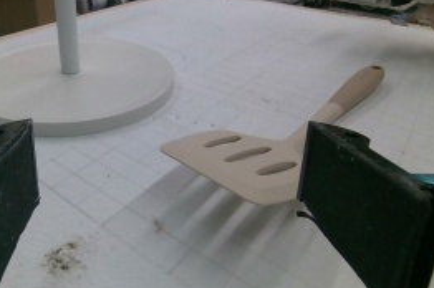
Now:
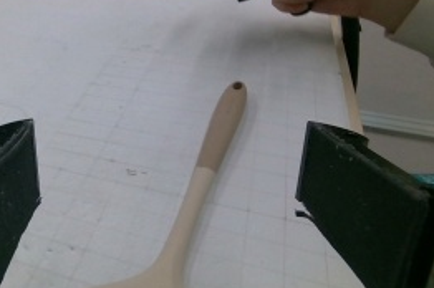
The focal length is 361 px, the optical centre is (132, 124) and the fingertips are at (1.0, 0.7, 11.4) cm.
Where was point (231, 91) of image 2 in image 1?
[368, 69]
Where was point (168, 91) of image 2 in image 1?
[307, 66]
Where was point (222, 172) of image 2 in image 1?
[348, 116]
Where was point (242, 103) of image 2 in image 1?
[378, 79]
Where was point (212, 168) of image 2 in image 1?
[342, 107]
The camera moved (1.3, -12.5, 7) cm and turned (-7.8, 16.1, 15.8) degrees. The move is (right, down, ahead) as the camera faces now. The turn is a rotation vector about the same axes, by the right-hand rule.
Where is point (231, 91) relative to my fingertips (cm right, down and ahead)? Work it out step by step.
In image 1: (368, 69)
Lens distortion: small
Without the rotation = (368, 69) rotated by (7.8, -16.1, -15.8) degrees = (223, -17)
Disparity in y = -17 - 91 = -108 px
Pixels from centre = -17 - 124 = -141 px
Depth = (focal length * move down - pixels from centre * move ahead) / disparity = (361 * (-12.5) - (-141) * 7) / (-108) = (-4512.5 - (-987)) / (-108) = -3525.5 / (-108) = 32.6 cm
Right of the camera = (x - centre x) * depth / focal length = (231 - 132) * 32.6 / 361 = 8.9 cm
Down from the camera = (y - centre y) * depth / focal length = (91 - 124) * 32.6 / 361 = -3.0 cm
Offset = (right, down, depth) - fingertips = (8.9, -3.0, 32.6) - (1.0, 0.7, 11.4) = (7.9, -3.7, 21.2) cm
Between the fingers? no
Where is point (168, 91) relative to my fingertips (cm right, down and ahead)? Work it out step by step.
In image 1: (307, 66)
Lens distortion: small
Without the rotation = (307, 66) rotated by (7.8, -16.1, -15.8) degrees = (172, -9)
Disparity in y = -9 - 91 = -100 px
Pixels from centre = -9 - 124 = -133 px
Depth = (focal length * move down - pixels from centre * move ahead) / disparity = (361 * (-12.5) - (-133) * 7) / (-100) = (-4512.5 - (-931)) / (-100) = -3581.5 / (-100) = 35.8 cm
Right of the camera = (x - centre x) * depth / focal length = (168 - 132) * 35.8 / 361 = 3.6 cm
Down from the camera = (y - centre y) * depth / focal length = (91 - 124) * 35.8 / 361 = -3.3 cm
Offset = (right, down, depth) - fingertips = (3.6, -3.3, 35.8) - (1.0, 0.7, 11.4) = (2.6, -4.0, 24.4) cm
Between the fingers? no
